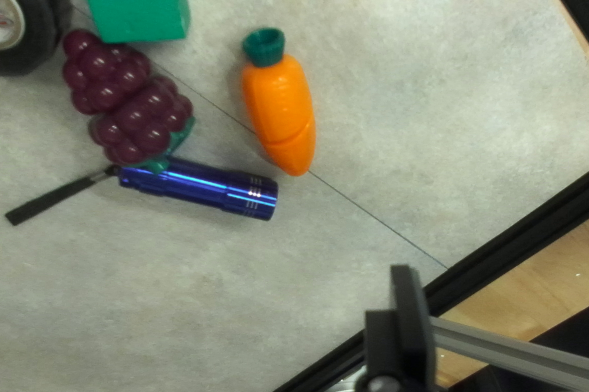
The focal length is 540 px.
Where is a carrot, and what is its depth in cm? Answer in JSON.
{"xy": [282, 115], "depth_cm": 27.3}
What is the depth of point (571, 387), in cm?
32.3
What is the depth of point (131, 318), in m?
0.413
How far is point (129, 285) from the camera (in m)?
0.387
